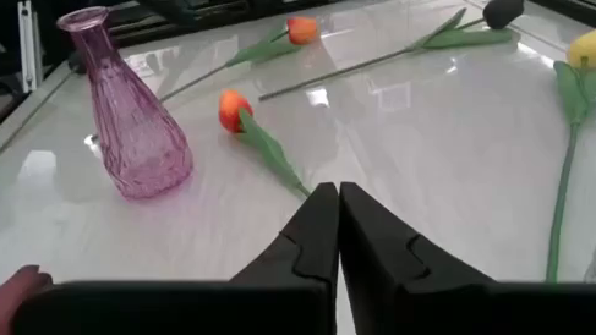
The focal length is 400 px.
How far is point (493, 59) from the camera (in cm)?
42.2
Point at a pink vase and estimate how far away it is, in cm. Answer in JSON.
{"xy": [147, 157], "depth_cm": 31.8}
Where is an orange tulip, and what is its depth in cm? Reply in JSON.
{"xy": [231, 99], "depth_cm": 37.1}
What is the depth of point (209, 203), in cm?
30.8
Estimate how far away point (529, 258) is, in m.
0.22
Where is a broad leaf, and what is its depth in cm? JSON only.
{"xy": [253, 136], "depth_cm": 34.6}
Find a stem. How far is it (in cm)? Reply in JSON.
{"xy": [553, 262], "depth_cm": 21.5}
